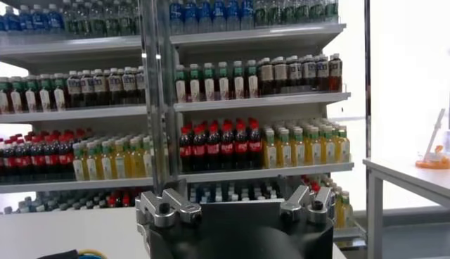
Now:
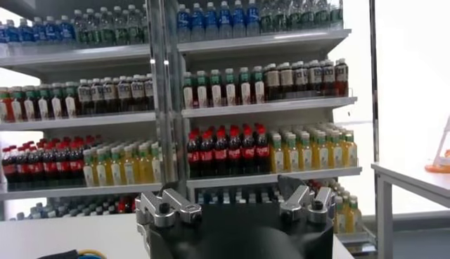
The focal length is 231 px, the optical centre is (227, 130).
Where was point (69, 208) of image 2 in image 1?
[59, 202]
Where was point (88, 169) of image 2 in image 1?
[78, 163]
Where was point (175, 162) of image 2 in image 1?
[167, 156]
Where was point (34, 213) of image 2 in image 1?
[22, 207]
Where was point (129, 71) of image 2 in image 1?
[119, 63]
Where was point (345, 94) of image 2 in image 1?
[339, 90]
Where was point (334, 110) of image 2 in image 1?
[328, 106]
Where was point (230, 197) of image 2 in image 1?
[223, 192]
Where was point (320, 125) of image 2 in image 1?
[314, 121]
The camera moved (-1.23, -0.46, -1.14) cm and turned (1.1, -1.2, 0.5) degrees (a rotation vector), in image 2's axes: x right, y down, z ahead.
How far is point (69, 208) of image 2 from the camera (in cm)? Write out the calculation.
In image 1: (59, 202)
Lens distortion: small
With the camera's turn undone = (59, 202) rotated by (-1.1, 1.2, -0.5) degrees = (66, 207)
Shift in x = 66 - 69 = -3 px, too small to triangulate
Depth by eye ≈ 128.8 cm
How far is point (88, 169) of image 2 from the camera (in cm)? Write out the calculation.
In image 1: (78, 163)
Lens distortion: small
With the camera's turn undone = (78, 163) rotated by (-1.1, 1.2, -0.5) degrees = (85, 168)
Shift in x = 85 - 88 = -3 px, too small to triangulate
Depth by eye ≈ 117.9 cm
